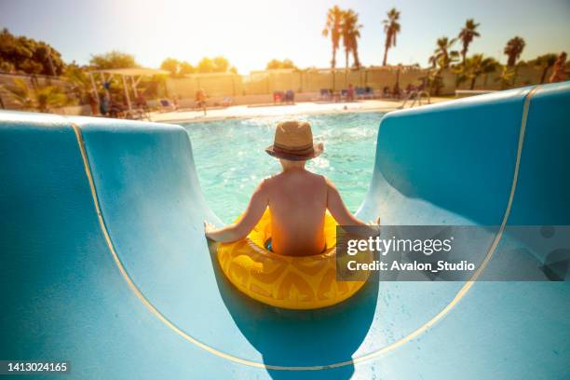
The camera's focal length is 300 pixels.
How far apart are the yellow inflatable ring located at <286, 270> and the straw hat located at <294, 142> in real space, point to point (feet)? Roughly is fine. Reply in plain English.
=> The vector from the yellow inflatable ring located at <286, 270> to the straw hat located at <294, 142> has a length of 2ft.
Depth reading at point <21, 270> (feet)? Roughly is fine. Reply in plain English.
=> Point <21, 270> is at a depth of 4ft.
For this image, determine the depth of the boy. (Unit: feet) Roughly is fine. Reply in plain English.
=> The depth of the boy is 4ft.
